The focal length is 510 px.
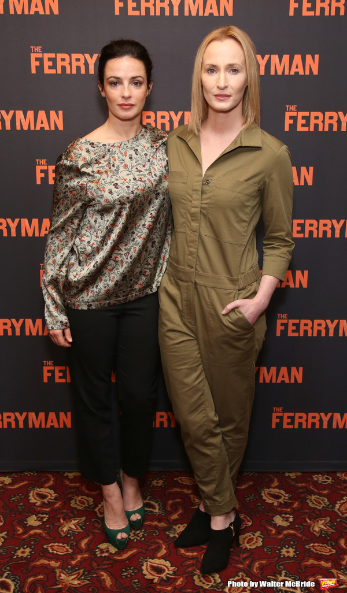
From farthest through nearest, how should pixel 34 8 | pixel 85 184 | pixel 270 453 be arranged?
1. pixel 270 453
2. pixel 34 8
3. pixel 85 184

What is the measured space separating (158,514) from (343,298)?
1309mm

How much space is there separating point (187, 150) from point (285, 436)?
4.94 ft

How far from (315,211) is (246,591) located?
1579mm

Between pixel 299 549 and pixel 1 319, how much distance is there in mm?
1651

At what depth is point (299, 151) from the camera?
7.36 ft

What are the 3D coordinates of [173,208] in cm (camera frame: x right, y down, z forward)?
(0, -33, 188)

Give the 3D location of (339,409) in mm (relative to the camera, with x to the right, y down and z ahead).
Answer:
(831, 565, 2525)

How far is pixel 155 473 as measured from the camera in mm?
2543

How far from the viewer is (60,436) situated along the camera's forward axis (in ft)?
8.34

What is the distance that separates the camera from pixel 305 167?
226 cm

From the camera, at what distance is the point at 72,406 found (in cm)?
250

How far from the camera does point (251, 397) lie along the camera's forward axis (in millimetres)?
1999

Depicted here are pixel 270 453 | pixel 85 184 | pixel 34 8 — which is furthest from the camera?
pixel 270 453

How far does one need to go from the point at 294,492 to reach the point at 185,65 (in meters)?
2.00

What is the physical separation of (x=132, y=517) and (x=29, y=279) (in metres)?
1.16

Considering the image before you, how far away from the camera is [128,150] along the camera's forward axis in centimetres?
183

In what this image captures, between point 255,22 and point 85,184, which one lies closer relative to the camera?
point 85,184

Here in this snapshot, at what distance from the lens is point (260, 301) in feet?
6.03

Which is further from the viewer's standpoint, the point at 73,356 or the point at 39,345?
the point at 39,345

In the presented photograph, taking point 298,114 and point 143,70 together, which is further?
point 298,114

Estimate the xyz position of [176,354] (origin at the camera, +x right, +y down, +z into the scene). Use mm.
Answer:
(12, 220, 1916)

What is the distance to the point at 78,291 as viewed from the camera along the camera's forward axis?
1882 millimetres
